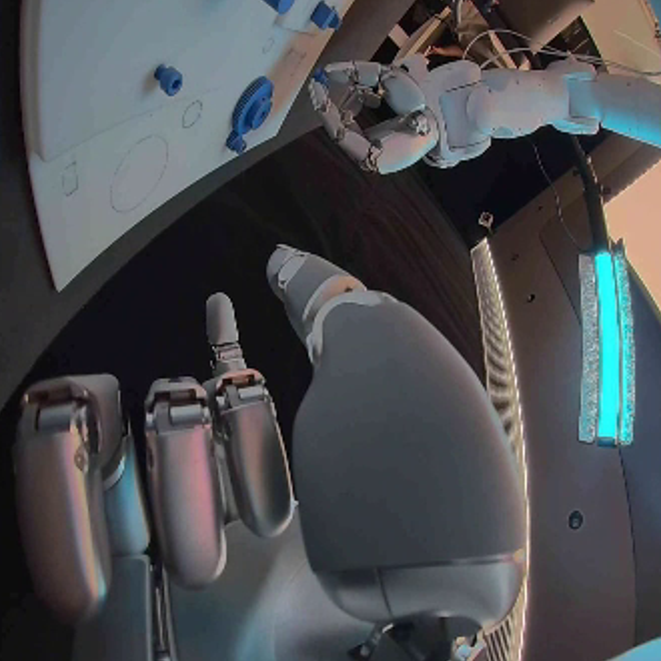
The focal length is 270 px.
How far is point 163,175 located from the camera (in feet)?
0.697

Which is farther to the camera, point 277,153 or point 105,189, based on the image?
point 277,153

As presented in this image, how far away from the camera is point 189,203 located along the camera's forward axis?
0.351 meters

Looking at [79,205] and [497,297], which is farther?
[497,297]

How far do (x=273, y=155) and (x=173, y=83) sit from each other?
19.61 inches

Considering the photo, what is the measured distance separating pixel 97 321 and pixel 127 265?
6.9cm

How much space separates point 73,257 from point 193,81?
14.7 cm

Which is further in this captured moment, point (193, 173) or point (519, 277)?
point (519, 277)

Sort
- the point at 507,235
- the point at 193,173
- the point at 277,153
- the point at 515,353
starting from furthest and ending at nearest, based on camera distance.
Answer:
the point at 507,235 → the point at 515,353 → the point at 277,153 → the point at 193,173

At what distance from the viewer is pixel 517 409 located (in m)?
1.800

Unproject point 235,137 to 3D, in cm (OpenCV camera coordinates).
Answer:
(-10.9, -18.8, 28.1)

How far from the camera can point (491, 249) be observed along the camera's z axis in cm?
283.0

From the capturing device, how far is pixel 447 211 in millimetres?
2835

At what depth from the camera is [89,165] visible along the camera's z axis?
0.384ft

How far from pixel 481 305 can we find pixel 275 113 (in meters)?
2.709

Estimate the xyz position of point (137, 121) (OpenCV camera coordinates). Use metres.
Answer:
(-0.128, -0.119, 0.135)

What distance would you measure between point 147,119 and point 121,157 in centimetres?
2.9

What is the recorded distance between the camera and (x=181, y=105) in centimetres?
16.8

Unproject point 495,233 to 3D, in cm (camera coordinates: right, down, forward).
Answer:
(200.4, -94.9, 289.3)

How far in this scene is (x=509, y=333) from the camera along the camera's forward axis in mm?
2182

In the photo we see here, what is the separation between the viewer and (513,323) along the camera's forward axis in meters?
2.196

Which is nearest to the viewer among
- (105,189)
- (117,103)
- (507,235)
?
(117,103)

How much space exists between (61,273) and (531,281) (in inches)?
120.00
